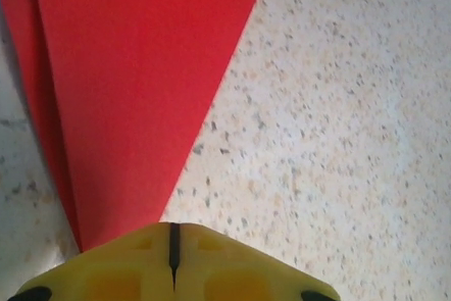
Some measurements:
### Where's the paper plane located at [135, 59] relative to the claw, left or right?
The answer is left.

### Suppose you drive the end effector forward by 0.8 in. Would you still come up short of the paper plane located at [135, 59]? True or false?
True.

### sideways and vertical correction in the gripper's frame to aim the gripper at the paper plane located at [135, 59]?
Shift 0.5 in left and 1.2 in up.

